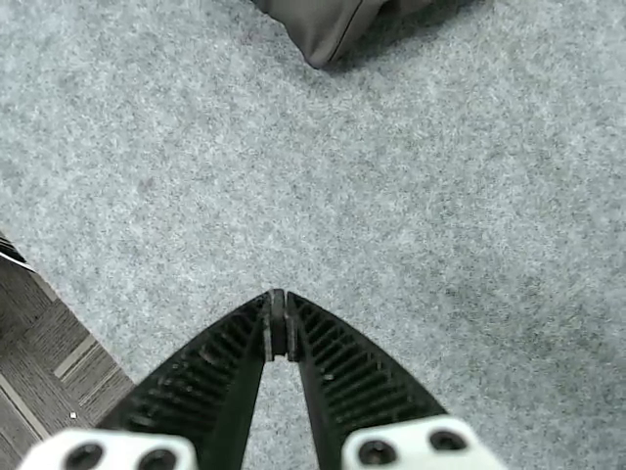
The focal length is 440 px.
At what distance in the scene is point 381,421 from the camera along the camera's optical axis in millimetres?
84

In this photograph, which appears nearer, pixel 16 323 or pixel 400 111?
pixel 400 111

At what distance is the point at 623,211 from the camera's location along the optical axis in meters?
0.188

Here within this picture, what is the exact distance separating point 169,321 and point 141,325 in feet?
0.055

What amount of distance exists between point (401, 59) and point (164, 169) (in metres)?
0.131

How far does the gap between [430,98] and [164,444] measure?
0.594ft

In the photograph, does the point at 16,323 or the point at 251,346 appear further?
the point at 16,323

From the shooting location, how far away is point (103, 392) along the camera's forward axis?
1.293 m

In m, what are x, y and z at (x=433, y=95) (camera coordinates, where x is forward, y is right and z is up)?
(0.203, 0.061, 0.062)

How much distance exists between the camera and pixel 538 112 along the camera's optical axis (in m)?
0.194

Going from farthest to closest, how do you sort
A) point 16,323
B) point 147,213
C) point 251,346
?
point 16,323 > point 147,213 > point 251,346

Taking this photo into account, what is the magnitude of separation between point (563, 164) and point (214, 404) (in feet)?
0.585

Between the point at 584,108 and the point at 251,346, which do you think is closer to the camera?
the point at 251,346

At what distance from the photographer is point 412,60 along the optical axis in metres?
0.204

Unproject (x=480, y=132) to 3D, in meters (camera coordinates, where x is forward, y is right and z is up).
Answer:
(0.200, 0.081, 0.044)

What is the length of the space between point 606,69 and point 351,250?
133mm

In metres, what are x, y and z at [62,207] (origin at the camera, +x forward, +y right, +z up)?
(0.251, -0.134, 0.014)

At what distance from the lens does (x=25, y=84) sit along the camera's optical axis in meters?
0.253

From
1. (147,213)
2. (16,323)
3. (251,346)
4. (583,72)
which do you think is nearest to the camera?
(251,346)

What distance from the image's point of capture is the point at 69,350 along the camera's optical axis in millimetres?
1296

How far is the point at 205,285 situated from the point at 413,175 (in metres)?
0.120

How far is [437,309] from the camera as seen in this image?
21.1 cm

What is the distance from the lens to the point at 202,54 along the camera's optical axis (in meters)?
0.227
